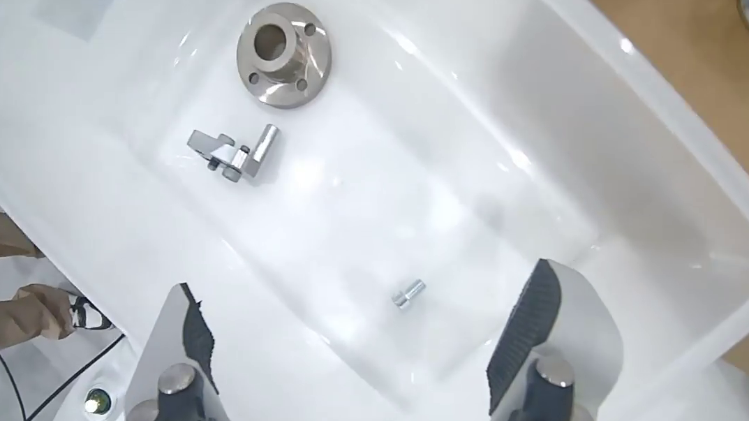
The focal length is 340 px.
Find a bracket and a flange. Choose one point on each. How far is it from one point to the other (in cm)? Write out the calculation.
Bracket: at (233, 150), depth ≈ 20.0 cm
Flange: at (285, 56), depth ≈ 18.7 cm
Offset in the image plane ≈ 6.1 cm
Depth offset = 20.0 - 18.7 = 1.3 cm
Distance = sqrt(offset in the image plane^2 + depth offset^2) = sqrt(6.1^2 + 1.3^2) = 6.2 cm
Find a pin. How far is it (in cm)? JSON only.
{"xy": [408, 293], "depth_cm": 21.8}
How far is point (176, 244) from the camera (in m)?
0.238
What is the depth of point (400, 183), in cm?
20.8
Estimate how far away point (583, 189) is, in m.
0.188
